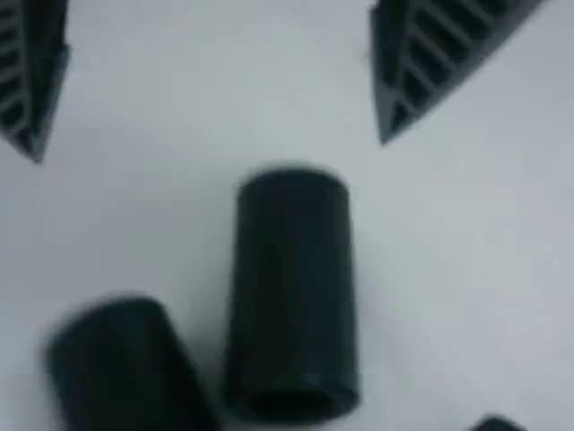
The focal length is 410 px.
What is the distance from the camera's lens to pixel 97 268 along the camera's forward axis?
14.9 cm

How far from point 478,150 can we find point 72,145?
0.461 ft

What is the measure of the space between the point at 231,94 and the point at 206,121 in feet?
0.04

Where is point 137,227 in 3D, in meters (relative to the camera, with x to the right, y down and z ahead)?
(-0.053, 0.007, 0.149)

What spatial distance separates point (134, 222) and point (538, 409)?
189 millimetres

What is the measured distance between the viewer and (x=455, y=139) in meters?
0.14

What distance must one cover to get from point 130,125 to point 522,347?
0.18 m

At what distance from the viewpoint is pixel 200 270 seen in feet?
0.50

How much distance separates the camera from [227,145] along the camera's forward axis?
0.467 ft

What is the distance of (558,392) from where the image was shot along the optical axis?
179mm

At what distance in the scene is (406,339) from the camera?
0.17 metres

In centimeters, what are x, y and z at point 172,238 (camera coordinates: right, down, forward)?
(-4.0, 1.1, 15.1)

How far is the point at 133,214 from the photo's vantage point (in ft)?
0.49

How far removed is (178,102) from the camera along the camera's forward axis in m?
0.14
